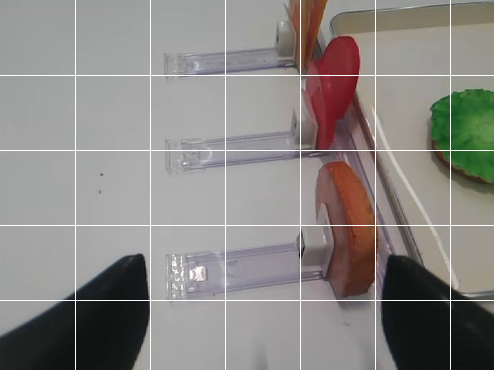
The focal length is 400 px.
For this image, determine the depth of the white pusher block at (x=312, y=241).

Roughly 0.294 metres.

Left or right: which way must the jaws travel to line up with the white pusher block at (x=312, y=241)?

Right.

